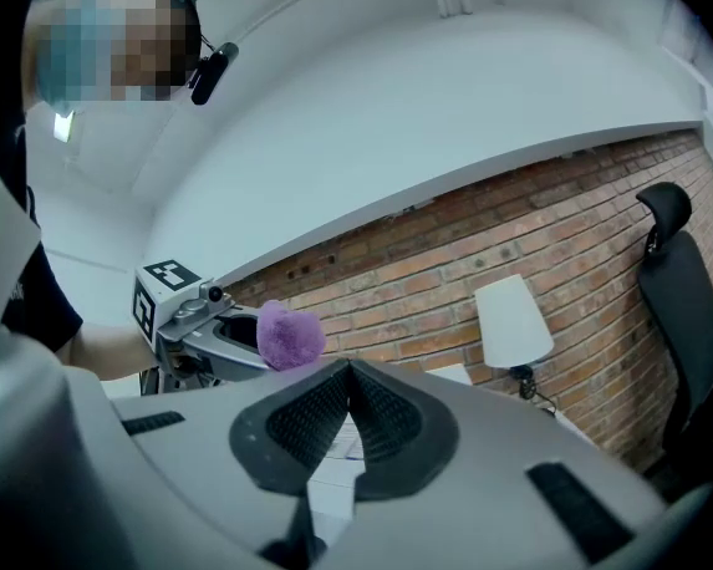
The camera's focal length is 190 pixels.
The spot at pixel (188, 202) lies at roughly 109.6 cm from the camera.
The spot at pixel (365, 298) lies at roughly 60.5 cm from the camera.
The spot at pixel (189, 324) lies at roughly 15.1 cm from the camera.
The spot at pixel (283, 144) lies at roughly 69.3 cm from the camera.
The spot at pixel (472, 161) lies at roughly 38.8 cm from the camera.
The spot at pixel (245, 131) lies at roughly 90.1 cm from the camera.
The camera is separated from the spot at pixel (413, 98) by 47.3 cm.
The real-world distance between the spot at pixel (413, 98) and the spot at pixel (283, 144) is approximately 59.1 cm.
